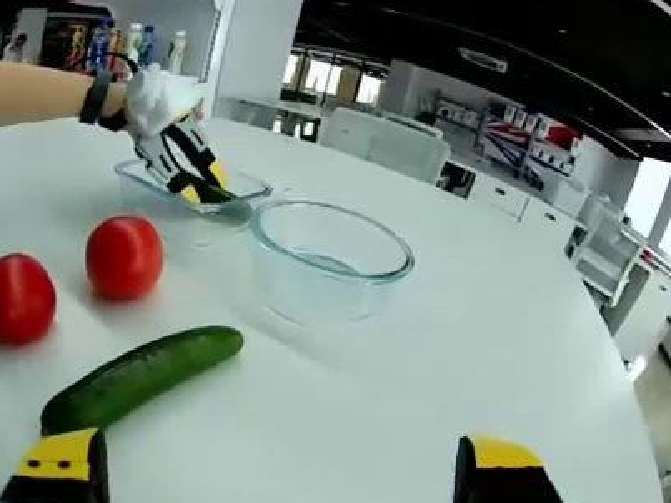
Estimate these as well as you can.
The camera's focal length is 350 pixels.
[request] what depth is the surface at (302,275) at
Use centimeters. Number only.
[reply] 29.4
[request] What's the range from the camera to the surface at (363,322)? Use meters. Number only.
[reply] 0.341
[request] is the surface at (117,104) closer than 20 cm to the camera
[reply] No.
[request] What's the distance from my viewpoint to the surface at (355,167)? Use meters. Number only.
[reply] 1.018
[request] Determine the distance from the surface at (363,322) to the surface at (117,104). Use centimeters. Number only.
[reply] 39.0
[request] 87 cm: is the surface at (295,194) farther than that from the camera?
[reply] No.
